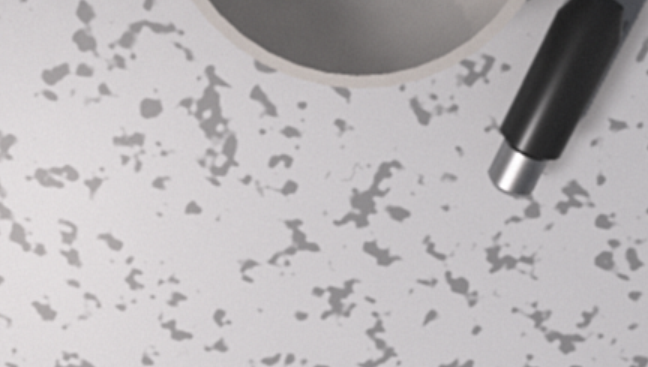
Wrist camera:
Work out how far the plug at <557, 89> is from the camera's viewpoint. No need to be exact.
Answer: 0.26 m
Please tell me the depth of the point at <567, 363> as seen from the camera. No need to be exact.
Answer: 0.32 m
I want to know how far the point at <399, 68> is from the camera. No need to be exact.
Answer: 0.25 m
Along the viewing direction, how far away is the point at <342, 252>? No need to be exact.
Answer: 0.31 m
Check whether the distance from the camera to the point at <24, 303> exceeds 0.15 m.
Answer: Yes
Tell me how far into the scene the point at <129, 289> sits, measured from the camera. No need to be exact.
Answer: 0.32 m
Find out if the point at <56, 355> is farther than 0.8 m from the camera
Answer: No
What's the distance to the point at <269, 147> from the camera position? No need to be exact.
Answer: 0.29 m
